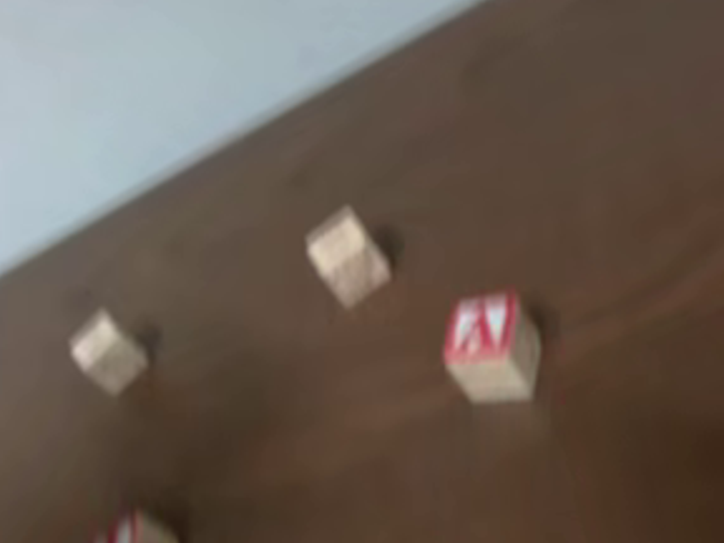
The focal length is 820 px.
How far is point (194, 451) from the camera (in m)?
0.43
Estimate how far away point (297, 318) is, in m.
0.46
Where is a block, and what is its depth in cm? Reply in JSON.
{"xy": [491, 340], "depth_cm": 33.7}
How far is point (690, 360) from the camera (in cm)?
32.0
